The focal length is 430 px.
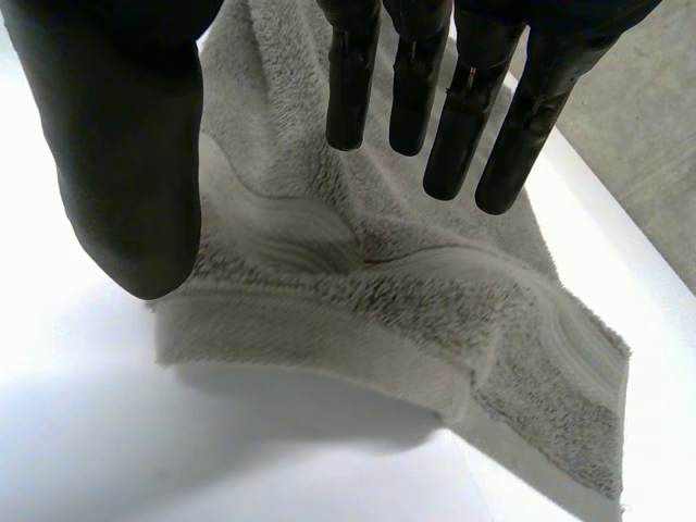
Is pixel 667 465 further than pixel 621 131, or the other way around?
pixel 621 131

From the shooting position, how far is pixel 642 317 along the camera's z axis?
16.52 inches

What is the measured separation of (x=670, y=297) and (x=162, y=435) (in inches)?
22.36

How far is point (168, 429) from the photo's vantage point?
15.6 cm

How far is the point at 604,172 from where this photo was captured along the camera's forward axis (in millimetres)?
645

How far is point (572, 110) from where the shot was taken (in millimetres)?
681

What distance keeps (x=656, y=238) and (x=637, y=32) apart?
0.30 metres

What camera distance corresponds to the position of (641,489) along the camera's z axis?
0.26 m

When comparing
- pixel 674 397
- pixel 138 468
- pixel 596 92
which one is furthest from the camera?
pixel 596 92

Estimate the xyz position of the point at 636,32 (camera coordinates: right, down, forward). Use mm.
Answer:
(421, -325, 611)

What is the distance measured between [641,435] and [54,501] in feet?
1.11

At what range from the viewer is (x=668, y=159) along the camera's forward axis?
1.907 feet

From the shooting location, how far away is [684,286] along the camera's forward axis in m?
0.55

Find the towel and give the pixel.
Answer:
(359, 271)

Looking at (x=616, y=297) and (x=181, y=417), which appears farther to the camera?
(x=616, y=297)

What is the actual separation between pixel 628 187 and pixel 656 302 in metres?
0.23

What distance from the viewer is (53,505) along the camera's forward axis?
0.13m

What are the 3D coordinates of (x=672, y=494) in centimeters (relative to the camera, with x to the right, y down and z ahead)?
(20.7, 14.9, 26.8)
